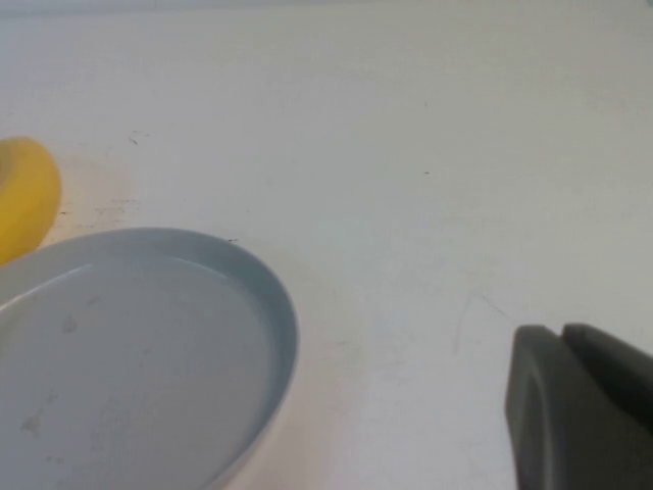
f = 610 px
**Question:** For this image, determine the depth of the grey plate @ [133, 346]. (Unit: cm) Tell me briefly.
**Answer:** The depth is 28.9 cm.

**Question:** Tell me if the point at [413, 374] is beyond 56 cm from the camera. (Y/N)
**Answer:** N

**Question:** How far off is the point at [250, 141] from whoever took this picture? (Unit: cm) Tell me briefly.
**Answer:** Roughly 44.1 cm.

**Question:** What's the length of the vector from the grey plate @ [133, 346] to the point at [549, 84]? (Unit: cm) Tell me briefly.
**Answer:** My estimate is 41.2 cm.

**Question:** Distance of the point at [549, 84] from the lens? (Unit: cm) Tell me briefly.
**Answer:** It's roughly 52.4 cm from the lens.

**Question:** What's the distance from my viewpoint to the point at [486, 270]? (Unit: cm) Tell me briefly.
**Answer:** Roughly 33.9 cm.

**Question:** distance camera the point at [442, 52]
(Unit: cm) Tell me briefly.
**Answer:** 57.2 cm or so.

